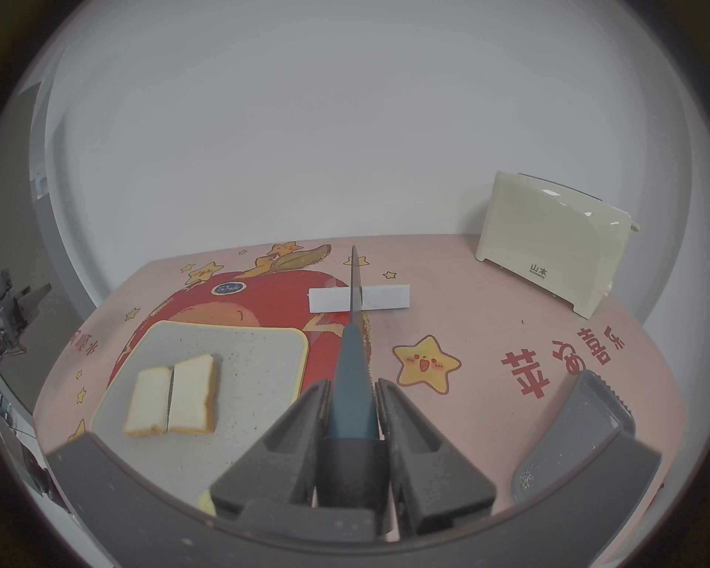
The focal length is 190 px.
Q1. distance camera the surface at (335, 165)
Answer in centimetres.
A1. About 33.6 cm.

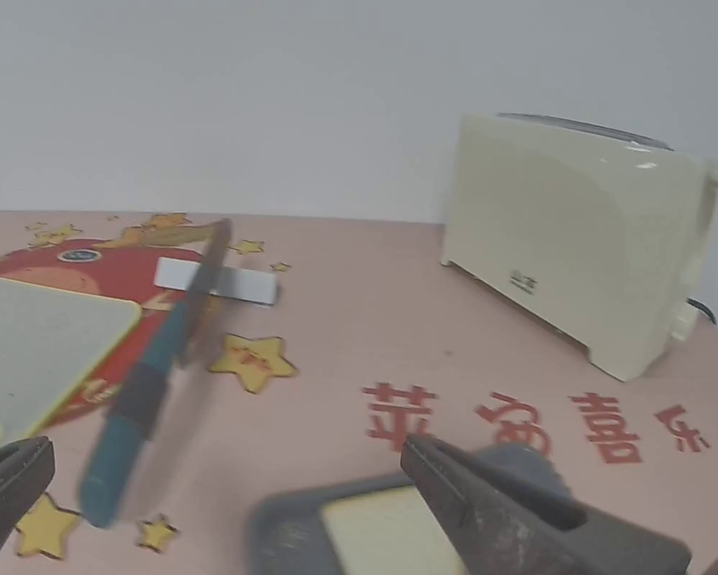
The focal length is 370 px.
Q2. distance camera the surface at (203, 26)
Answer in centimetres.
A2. About 40.0 cm.

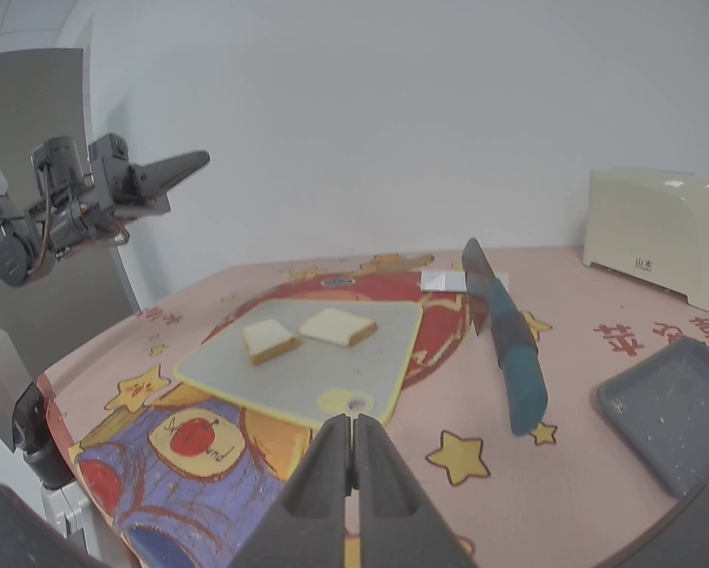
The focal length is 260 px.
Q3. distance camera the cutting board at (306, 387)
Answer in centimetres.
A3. About 21.0 cm.

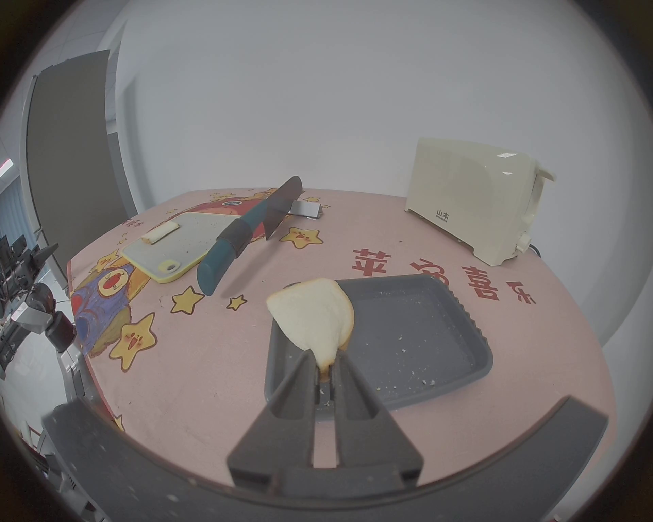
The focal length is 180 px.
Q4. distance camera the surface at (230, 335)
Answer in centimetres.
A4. About 12.5 cm.

